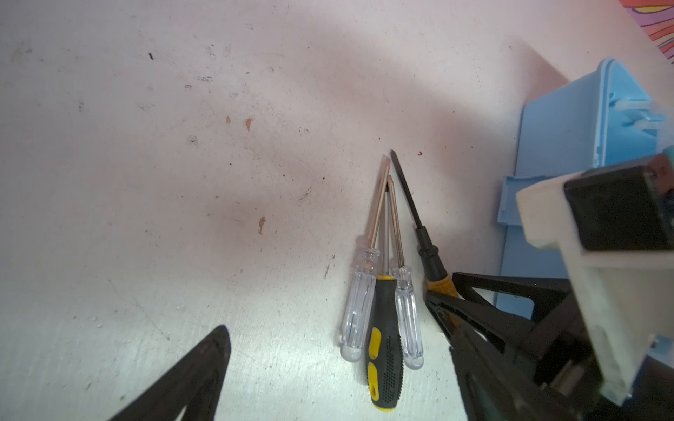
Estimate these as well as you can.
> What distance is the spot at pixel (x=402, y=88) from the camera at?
8 inches
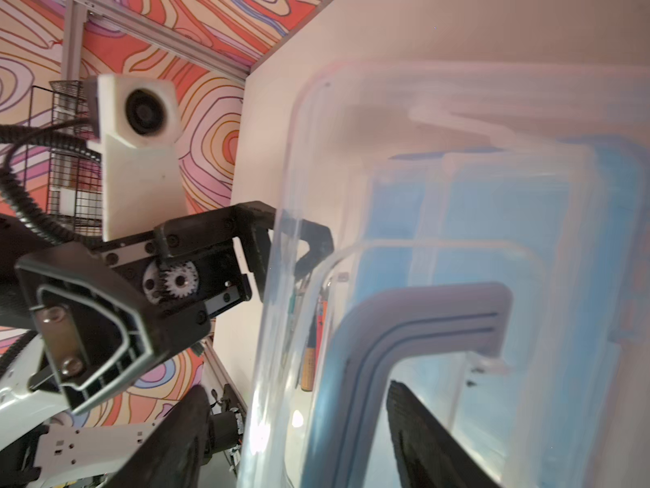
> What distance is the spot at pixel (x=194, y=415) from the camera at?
3 inches
